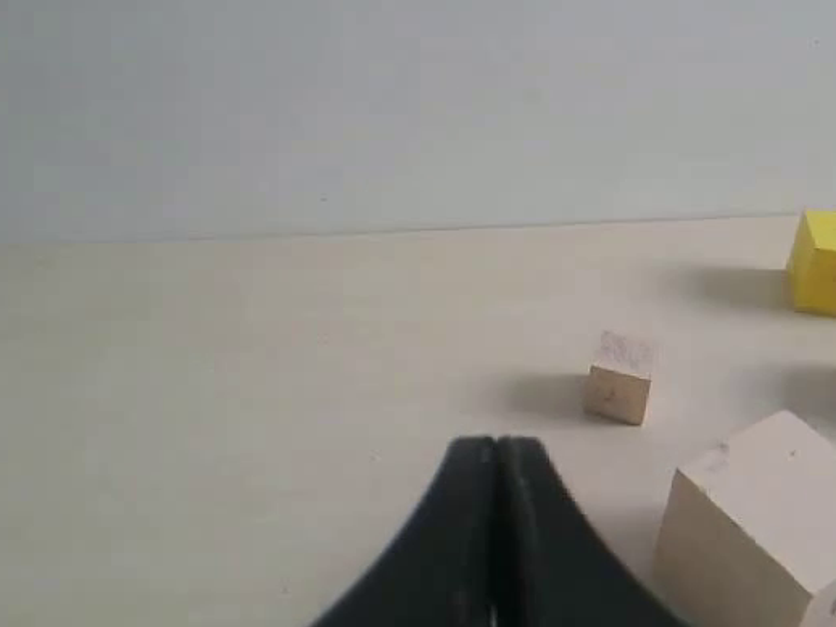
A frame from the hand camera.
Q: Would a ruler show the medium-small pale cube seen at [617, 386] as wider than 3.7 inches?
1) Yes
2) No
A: 2)
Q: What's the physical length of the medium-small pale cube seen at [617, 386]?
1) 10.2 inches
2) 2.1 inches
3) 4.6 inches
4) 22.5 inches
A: 2)
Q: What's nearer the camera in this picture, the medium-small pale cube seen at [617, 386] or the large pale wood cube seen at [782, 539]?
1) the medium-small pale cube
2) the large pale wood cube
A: 2)
